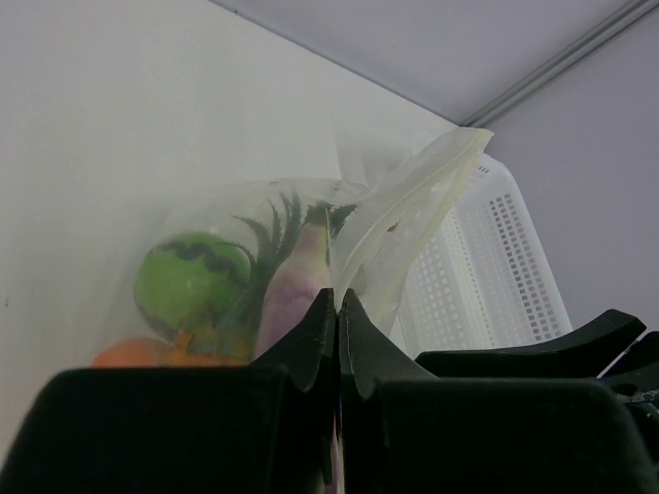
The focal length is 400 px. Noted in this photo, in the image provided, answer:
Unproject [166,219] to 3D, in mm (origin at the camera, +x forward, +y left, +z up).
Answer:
(380, 160, 26)

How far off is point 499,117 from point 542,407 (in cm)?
95.7

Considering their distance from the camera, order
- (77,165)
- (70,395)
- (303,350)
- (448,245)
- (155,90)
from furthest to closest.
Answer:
1. (448,245)
2. (155,90)
3. (77,165)
4. (303,350)
5. (70,395)

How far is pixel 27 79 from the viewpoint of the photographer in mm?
351

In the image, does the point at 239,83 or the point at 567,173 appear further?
the point at 567,173

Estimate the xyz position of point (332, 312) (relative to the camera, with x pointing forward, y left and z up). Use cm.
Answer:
(11.7, 0.1, -1.9)

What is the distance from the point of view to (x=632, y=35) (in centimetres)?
69.0

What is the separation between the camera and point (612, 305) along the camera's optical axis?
66.7 cm

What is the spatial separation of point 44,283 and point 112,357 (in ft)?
0.248

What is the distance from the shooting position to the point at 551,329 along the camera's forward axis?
591 mm

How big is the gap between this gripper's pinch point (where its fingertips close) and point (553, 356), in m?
0.128

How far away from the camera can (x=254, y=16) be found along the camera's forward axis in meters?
0.586

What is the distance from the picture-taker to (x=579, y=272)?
71.3 cm

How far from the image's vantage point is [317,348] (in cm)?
8.9

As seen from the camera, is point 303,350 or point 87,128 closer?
point 303,350

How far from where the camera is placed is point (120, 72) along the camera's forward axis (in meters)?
0.412

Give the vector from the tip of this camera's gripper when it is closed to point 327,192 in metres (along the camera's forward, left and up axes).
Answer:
(0.372, 0.010, 0.090)

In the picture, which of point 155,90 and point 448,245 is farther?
point 448,245

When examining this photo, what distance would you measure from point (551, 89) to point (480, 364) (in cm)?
78.3

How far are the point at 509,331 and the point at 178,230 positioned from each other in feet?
1.677

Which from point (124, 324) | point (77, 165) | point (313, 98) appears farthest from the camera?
point (313, 98)

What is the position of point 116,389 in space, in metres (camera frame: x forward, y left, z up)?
(0.034, 0.018, -0.012)

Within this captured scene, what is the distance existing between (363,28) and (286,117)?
0.232 m

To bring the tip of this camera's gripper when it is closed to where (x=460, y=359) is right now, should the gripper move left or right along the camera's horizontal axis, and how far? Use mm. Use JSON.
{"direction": "right", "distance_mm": 64}

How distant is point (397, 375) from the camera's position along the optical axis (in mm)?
34

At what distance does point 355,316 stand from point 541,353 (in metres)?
0.139

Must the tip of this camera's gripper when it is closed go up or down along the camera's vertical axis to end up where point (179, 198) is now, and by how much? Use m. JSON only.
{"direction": "up", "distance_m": 0.068}
